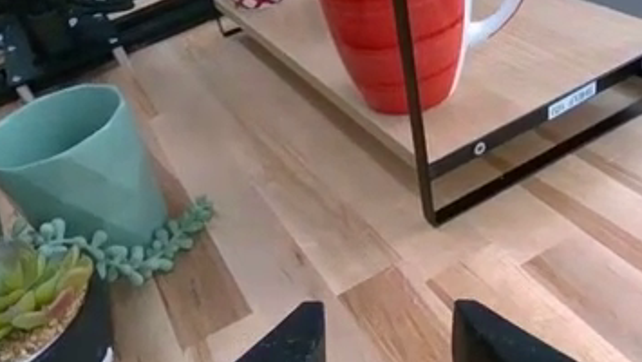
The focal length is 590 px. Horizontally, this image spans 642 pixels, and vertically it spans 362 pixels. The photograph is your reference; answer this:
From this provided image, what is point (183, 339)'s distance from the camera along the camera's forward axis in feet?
1.058

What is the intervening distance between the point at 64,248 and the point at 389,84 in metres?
0.200

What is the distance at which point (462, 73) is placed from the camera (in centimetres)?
38.9

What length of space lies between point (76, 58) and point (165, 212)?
1.078 ft

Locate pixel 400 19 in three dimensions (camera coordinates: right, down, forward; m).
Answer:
(0.036, -0.073, 0.272)

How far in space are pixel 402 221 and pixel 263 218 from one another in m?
0.094

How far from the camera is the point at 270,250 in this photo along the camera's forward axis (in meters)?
0.365

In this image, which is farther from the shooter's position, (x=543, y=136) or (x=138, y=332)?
(x=543, y=136)

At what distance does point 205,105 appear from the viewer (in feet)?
1.768

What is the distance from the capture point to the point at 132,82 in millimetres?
615

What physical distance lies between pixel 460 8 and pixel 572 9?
0.149m

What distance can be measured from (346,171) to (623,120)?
0.186m

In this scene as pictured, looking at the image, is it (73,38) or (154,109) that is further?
(73,38)

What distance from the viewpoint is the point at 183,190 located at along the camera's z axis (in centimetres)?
43.9

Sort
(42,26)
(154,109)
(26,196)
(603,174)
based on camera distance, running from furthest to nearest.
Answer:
(42,26), (154,109), (603,174), (26,196)

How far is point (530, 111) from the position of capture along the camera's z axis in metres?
0.339

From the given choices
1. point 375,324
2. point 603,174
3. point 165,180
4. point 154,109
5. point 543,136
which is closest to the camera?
point 375,324

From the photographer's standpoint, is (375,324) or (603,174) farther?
(603,174)

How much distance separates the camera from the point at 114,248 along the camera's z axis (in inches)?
13.64

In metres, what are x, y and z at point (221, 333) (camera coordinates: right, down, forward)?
(-0.055, 0.084, 0.319)

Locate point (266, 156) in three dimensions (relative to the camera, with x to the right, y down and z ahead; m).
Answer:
(-0.041, -0.018, 0.449)

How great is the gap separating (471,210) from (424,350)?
10.4 cm

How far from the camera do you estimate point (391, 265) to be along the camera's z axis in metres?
0.331
